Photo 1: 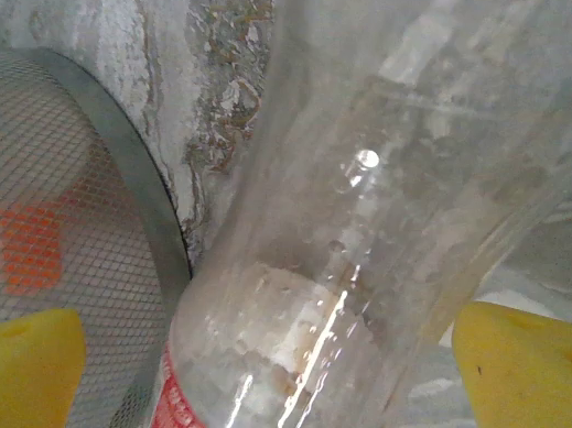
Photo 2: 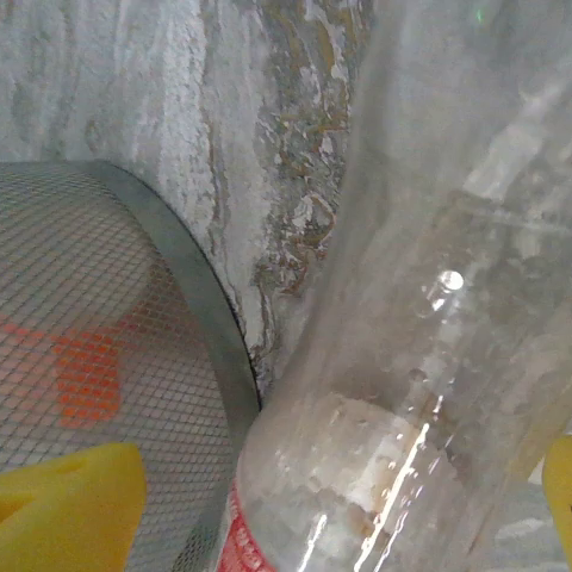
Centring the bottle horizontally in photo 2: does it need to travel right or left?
Left.
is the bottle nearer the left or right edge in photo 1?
Right.
